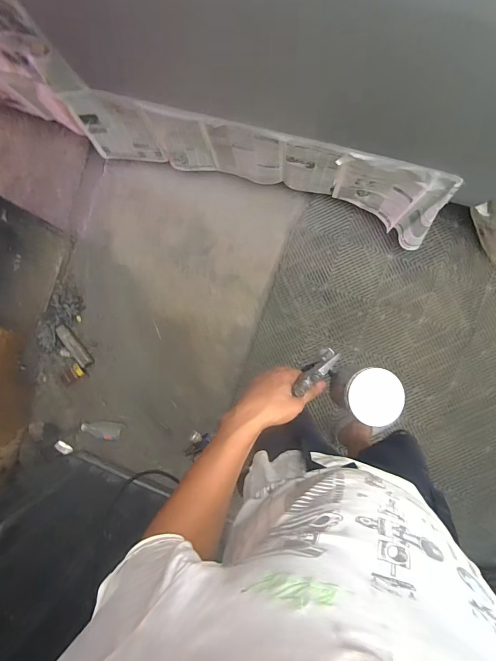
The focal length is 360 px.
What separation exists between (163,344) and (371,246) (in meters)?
0.953

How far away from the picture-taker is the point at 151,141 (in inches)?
49.45

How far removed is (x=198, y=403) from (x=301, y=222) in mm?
863

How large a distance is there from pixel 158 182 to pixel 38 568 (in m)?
1.359

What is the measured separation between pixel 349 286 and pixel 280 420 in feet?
3.409

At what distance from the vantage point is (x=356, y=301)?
56.44 inches

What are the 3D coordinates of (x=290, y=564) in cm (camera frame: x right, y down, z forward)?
(3.4, 18.4, 28.3)

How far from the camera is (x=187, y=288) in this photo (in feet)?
4.952

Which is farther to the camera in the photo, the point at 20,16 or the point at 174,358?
the point at 174,358

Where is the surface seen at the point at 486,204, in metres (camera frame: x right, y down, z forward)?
(0.777, -0.410, 1.148)

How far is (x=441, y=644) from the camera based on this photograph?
0.238 m

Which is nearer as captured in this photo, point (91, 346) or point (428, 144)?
point (428, 144)

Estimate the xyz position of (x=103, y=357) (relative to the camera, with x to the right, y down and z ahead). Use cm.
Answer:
(-61.7, 11.5, 152.3)

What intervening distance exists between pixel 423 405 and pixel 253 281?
0.847 m

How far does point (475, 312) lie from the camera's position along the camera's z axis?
1.417 meters

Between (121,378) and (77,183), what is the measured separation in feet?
2.788

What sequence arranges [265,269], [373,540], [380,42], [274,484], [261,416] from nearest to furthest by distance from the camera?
[373,540], [261,416], [274,484], [380,42], [265,269]

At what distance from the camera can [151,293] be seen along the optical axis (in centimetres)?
151.3

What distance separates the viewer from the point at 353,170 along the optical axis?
43.54 inches

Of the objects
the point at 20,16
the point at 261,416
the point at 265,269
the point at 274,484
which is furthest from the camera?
the point at 265,269

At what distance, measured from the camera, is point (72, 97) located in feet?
3.594

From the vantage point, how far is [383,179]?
1113 mm

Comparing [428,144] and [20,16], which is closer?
[20,16]
